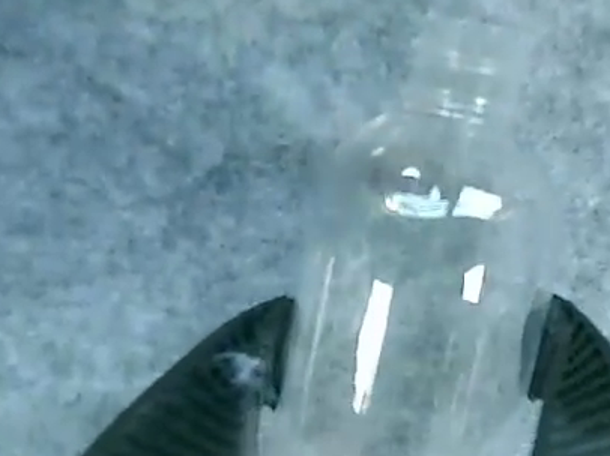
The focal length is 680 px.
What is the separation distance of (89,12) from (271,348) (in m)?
0.064

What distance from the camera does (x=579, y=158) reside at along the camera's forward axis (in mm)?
120

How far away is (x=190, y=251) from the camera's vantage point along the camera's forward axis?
5.08 inches

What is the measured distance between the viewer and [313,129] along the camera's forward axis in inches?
4.79

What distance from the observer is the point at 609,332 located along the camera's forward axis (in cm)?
12.9

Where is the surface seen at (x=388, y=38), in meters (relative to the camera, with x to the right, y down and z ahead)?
(0.014, -0.033, 0.116)

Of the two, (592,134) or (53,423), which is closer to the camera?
(592,134)

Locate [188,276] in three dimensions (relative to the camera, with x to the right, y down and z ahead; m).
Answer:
(-0.021, 0.009, 0.131)

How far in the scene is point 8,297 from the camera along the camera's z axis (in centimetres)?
13.3

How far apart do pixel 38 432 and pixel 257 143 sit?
7.2 centimetres

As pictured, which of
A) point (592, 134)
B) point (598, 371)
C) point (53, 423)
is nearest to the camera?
point (598, 371)

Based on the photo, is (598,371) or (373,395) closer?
(598,371)

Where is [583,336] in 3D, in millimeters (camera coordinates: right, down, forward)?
(45, 18, 107)

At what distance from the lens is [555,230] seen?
12.3 centimetres

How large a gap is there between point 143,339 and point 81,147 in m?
0.038

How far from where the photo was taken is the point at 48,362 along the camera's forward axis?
13.6cm

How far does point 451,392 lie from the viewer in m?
0.128

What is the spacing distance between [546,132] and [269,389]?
0.217 feet

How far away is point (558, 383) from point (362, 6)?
0.228ft

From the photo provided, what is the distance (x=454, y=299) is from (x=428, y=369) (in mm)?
15

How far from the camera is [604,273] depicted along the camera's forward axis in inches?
4.97

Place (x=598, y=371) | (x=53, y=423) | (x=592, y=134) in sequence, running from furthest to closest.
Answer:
(x=53, y=423)
(x=592, y=134)
(x=598, y=371)
